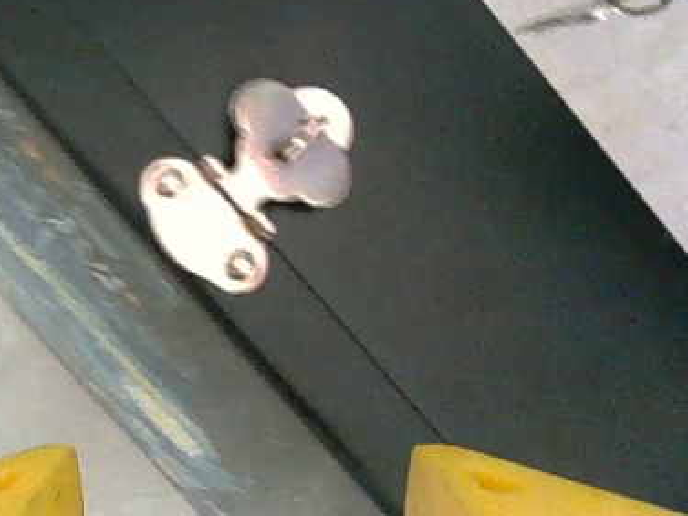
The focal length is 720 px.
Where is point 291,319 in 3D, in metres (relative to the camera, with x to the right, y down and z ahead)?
(-0.008, 0.009, 0.110)

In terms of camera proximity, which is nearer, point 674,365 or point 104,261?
point 104,261

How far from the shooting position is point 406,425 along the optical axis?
11.7 centimetres

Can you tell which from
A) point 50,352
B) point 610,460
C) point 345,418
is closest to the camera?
point 345,418

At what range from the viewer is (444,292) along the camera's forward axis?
0.406 feet

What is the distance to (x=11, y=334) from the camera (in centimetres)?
25.1

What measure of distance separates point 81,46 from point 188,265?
36mm

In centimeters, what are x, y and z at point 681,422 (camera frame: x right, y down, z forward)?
(6.2, 3.0, 14.4)

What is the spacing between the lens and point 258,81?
0.368ft

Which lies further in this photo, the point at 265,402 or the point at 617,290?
the point at 617,290

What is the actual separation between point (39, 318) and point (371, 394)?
14.6 cm

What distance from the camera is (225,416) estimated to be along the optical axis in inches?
5.51

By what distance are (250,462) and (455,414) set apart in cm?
5.1

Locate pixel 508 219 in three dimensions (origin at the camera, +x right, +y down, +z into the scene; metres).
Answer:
(0.029, -0.007, 0.133)

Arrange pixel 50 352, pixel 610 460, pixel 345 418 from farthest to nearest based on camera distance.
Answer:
pixel 50 352
pixel 610 460
pixel 345 418

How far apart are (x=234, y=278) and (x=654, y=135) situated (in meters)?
0.375

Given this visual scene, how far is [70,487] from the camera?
0.280 ft

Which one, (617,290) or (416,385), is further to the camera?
(617,290)

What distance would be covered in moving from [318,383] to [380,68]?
5.6 centimetres

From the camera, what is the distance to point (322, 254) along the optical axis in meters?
0.114

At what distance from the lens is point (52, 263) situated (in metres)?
0.154

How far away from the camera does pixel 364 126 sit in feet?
0.400

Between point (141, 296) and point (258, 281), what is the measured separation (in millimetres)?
27
